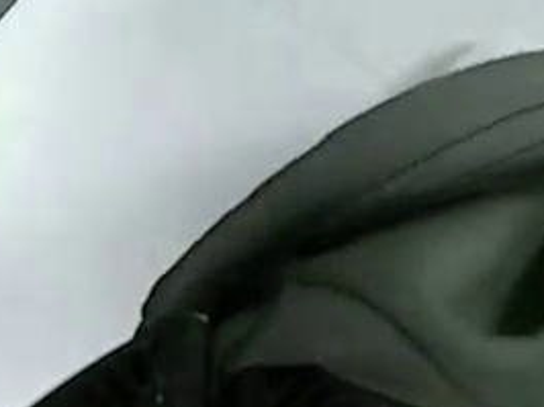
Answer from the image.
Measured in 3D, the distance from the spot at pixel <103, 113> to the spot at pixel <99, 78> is 1.4 cm.
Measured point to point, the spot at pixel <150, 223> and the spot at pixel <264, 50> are 7.2 cm apart.
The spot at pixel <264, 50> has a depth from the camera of 32.2 cm.
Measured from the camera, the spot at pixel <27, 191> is 33.5 cm away.
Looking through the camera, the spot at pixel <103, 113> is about 33.4 cm away.
